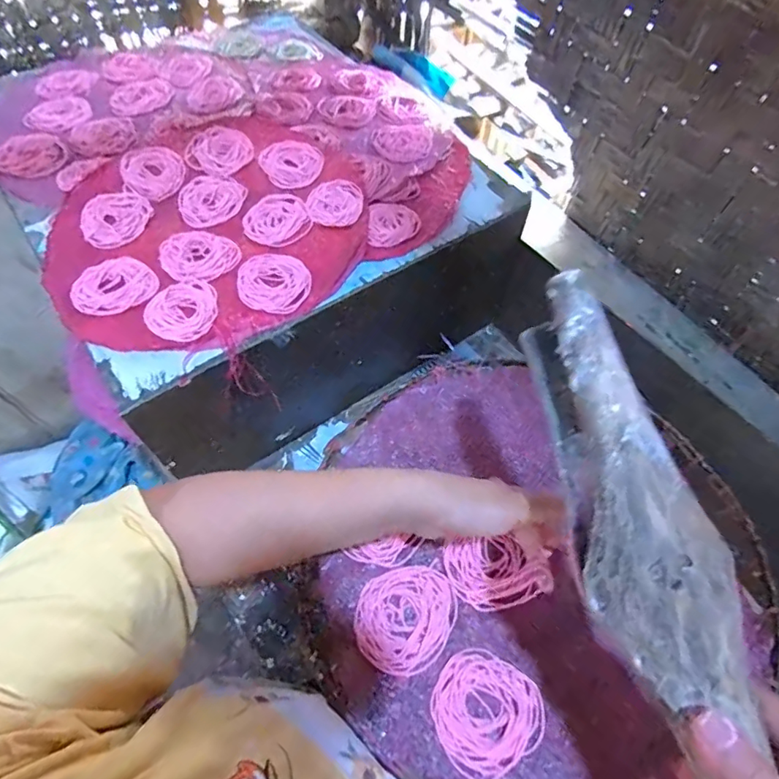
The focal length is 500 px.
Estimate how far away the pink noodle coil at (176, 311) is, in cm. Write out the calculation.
Opposite edges: (143, 312), (218, 312)
True size ≈ 7.4 cm
Size in the image = 218 − 143 = 75 px
Distance from the camera = focal length × true size / size in the image = 500 × 7.4 / 75 = 49.3 cm
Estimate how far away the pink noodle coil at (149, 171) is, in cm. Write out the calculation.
Opposite edges: (119, 171), (186, 171)
True size ≈ 7.9 cm
Size in the image = 186 − 119 = 67 px
Distance from the camera = focal length × true size / size in the image = 500 × 7.9 / 67 = 59.0 cm
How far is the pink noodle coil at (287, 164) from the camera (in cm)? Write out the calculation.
Opposite edges: (257, 162), (324, 162)
True size ≈ 8.2 cm
Size in the image = 324 − 257 = 67 px
Distance from the camera = focal length × true size / size in the image = 500 × 8.2 / 67 = 61.2 cm
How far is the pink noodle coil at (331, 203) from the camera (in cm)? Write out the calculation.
Opposite edges: (305, 203), (364, 203)
True size ≈ 6.9 cm
Size in the image = 364 − 305 = 59 px
Distance from the camera = focal length × true size / size in the image = 500 × 6.9 / 59 = 58.5 cm
